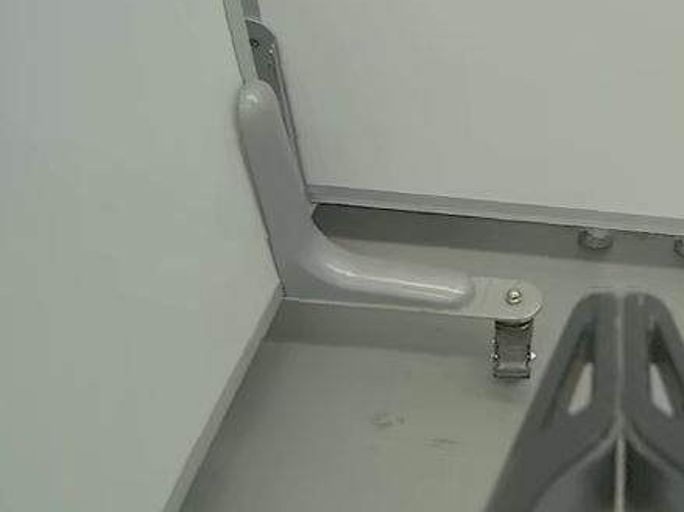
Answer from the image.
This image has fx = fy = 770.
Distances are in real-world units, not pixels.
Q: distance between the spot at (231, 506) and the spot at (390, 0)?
40.1 centimetres.
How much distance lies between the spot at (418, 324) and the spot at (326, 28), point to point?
26.6 centimetres.
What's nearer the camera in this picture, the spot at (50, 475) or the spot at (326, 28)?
The spot at (50, 475).
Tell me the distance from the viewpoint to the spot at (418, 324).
71.7 centimetres.
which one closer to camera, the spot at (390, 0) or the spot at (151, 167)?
The spot at (151, 167).
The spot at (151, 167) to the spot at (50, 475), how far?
16.5 centimetres.
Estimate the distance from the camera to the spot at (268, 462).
63.3 centimetres.
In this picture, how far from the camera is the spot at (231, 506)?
61.0 centimetres.
